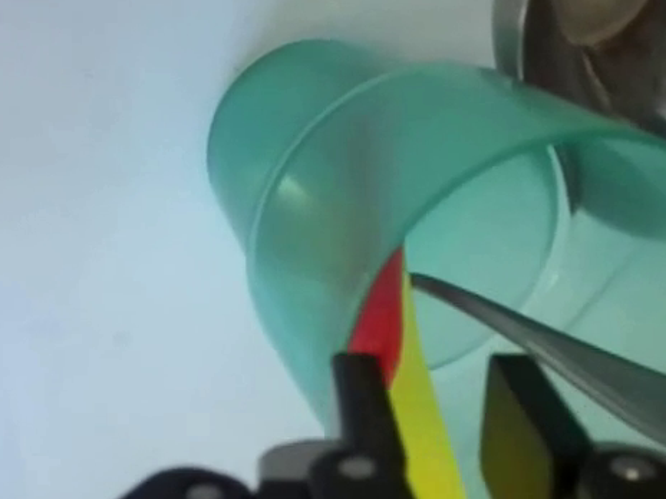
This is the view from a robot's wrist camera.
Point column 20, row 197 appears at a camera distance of 29 centimeters.
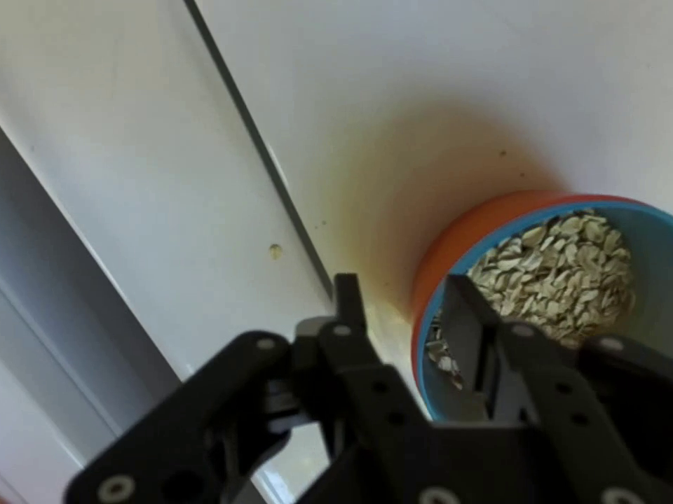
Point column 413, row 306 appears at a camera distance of 24 centimeters.
